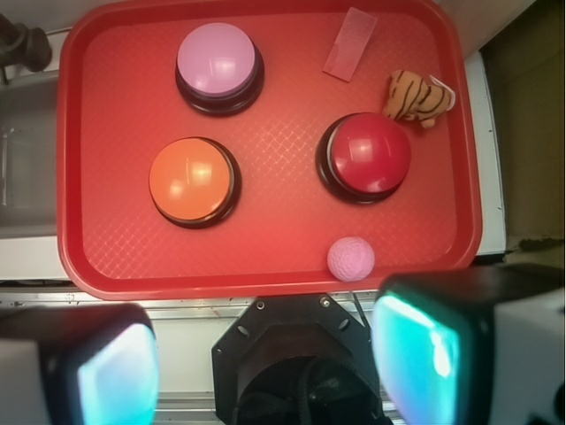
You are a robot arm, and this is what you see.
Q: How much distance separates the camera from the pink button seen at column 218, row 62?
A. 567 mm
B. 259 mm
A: B.
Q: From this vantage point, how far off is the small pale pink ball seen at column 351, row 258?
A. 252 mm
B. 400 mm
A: A.
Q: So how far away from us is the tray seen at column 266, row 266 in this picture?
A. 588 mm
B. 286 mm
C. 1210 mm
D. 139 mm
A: B.
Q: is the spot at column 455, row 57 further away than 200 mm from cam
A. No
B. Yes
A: B.
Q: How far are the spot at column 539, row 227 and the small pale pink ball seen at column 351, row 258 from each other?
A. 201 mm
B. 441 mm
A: A.
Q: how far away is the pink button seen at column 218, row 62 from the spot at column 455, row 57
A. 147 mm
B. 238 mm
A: B.
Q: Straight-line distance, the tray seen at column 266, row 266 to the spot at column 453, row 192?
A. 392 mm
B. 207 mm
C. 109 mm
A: B.
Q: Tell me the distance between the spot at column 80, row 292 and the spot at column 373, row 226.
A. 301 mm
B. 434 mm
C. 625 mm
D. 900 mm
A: A.
